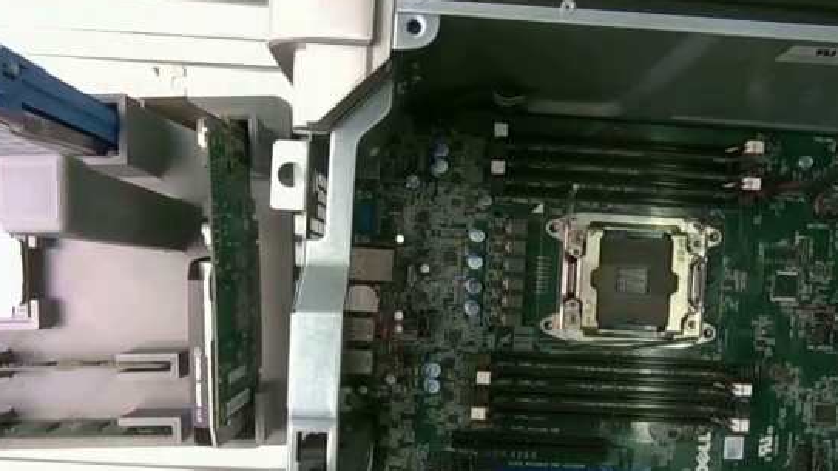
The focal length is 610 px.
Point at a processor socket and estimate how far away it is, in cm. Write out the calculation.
Location: (633, 278)
Edges: (560, 276), (704, 285)
Size in pixels = sqrt((704 - 560)^2 + (285 - 276)^2) = 144 px
True size ≈ 8.3 cm
Distance from the camera = focal length * true size / size in pixels = 610 * 8.3 / 144 = 35.2 cm
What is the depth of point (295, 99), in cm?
20.5
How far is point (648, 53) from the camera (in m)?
0.251
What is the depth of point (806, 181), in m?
0.315
